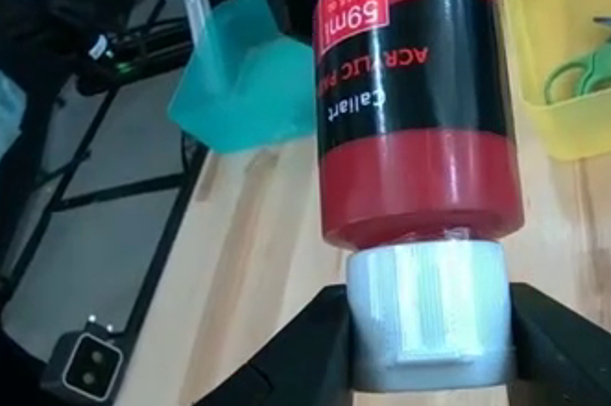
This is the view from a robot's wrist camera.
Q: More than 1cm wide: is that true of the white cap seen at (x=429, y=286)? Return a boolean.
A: True
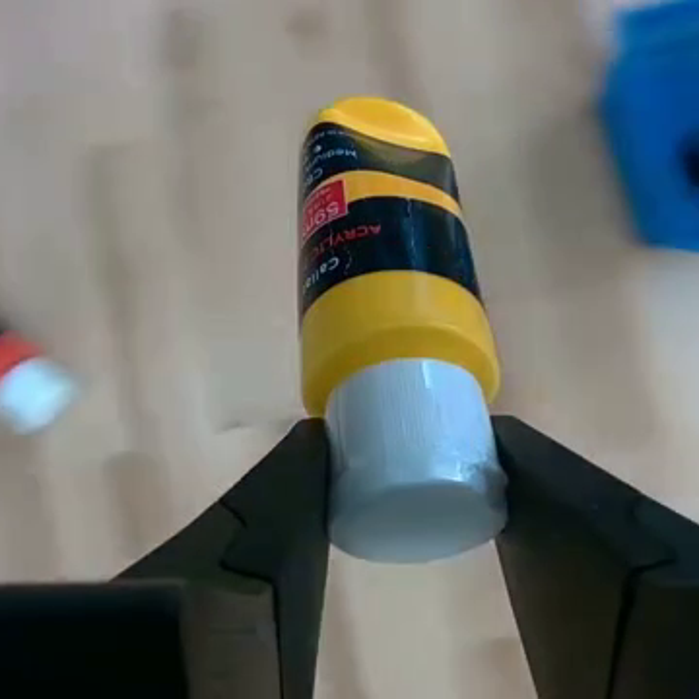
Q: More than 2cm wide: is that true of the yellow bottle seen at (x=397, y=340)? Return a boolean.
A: True
